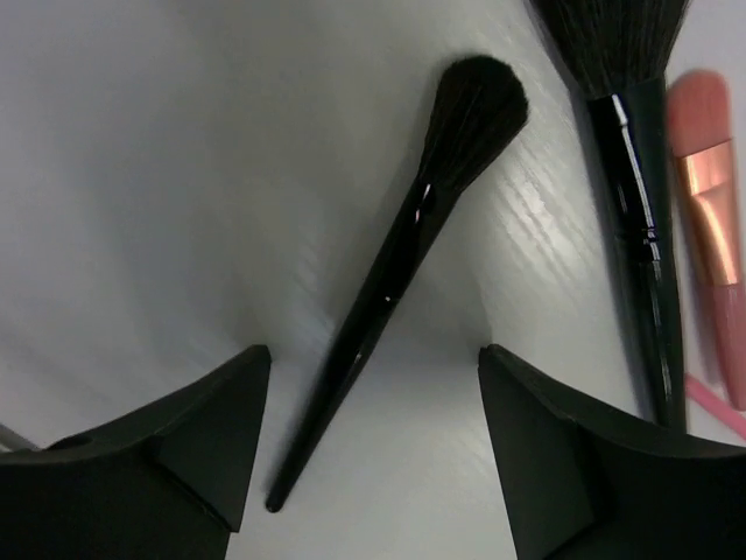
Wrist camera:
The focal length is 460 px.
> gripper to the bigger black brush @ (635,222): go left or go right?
right
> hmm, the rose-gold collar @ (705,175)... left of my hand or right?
right
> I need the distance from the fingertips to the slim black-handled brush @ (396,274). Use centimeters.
3.1
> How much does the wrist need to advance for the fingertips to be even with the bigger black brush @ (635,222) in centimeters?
1.0
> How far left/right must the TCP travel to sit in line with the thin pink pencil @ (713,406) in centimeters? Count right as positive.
+11.7
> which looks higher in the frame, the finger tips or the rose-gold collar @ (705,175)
the rose-gold collar @ (705,175)
